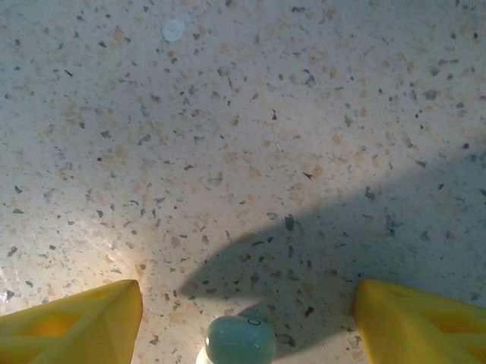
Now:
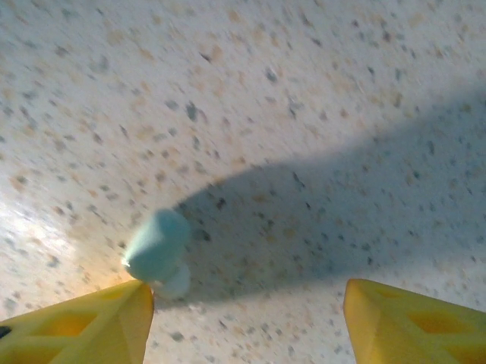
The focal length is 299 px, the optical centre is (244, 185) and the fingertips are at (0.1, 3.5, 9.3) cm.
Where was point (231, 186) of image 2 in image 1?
[321, 296]
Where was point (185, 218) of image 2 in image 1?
[273, 320]
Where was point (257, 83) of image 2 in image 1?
[354, 200]
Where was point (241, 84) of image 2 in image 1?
[339, 200]
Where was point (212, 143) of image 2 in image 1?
[305, 253]
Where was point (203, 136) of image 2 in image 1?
[298, 245]
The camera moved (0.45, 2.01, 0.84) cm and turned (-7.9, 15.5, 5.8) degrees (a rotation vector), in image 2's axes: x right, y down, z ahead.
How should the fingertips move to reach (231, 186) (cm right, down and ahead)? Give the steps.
Match in image 1: (321, 296)
Lens distortion: small
Without the rotation = (321, 296) rotated by (7.9, -15.5, -5.8) degrees = (245, 244)
Shift in y = 244 - 186 = 58 px
Pixels from centre = 244 - 185 = 59 px
Depth = (focal length * move down - pixels from centre * move ahead) / shift = (299 * 2.01 - 59 * 0.84) / 58 = (600.99 - 49.56) / 58 = 551.43 / 58 = 9.5 cm
Right of the camera = (x - centre x) * depth / focal length = (231 - 244) * 9.5 / 299 = -0.4 cm
Down from the camera = (y - centre y) * depth / focal length = (186 - 185) * 9.5 / 299 = 0.0 cm
Offset = (right, down, depth) - fingertips = (-0.4, 0.0, 9.5) - (0.1, 3.5, 9.3) = (-0.5, -3.5, 0.2) cm
If I closed now, would that point be between the fingertips? no
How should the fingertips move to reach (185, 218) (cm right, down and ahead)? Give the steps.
Match in image 1: (273, 320)
Lens distortion: small
Without the rotation = (273, 320) rotated by (7.9, -15.5, -5.8) degrees = (203, 274)
Shift in y = 274 - 218 = 56 px
Pixels from centre = 274 - 185 = 89 px
Depth = (focal length * move down - pixels from centre * move ahead) / shift = (299 * 2.01 - 89 * 0.84) / 56 = (600.99 - 74.76) / 56 = 526.23 / 56 = 9.4 cm
Right of the camera = (x - centre x) * depth / focal length = (185 - 244) * 9.4 / 299 = -1.9 cm
Down from the camera = (y - centre y) * depth / focal length = (218 - 185) * 9.4 / 299 = 1.0 cm
Offset = (right, down, depth) - fingertips = (-1.9, 1.0, 9.4) - (0.1, 3.5, 9.3) = (-2.0, -2.5, 0.1) cm
If I closed now, would that point be between the fingertips? no
